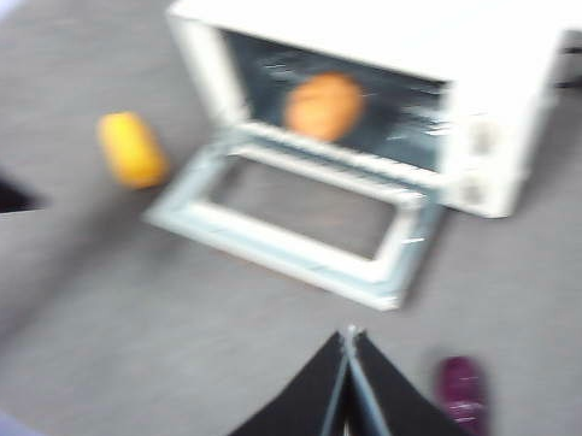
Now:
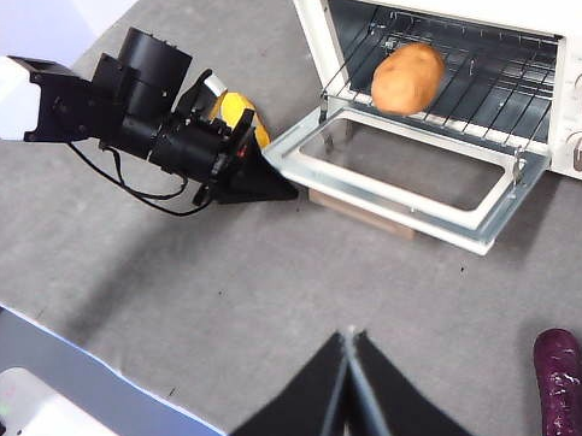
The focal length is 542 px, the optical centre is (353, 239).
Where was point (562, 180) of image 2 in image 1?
[457, 212]
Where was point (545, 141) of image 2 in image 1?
[441, 175]
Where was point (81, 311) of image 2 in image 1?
out of view
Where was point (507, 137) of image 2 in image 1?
[406, 172]
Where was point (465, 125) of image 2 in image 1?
[371, 158]
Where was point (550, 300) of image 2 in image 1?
[450, 329]
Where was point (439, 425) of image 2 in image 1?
on the gripper
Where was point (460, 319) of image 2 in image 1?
hidden
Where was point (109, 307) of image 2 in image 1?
out of view
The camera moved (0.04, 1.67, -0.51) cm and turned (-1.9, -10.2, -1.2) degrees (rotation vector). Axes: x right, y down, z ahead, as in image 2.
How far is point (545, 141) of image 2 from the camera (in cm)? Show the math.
In image 1: (441, 175)
Lens distortion: small
With the camera's turn undone = (441, 175) rotated by (1.9, 10.2, 1.2) degrees = (546, 156)
Parallax in y = 156 − 141 = 15 px
Pixels from centre = 156 − 239 = -83 px
Depth = (focal length × move down − pixels from centre × move ahead) ÷ parallax = (542 × 1.67 − (-83) × (-0.51)) ÷ 15 = (905.14 − 42.33) ÷ 15 = 862.81 ÷ 15 = 57.5 cm
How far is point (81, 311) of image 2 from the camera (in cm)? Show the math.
In image 1: out of view, so can't triangulate
Depth ≈ 64.9 cm
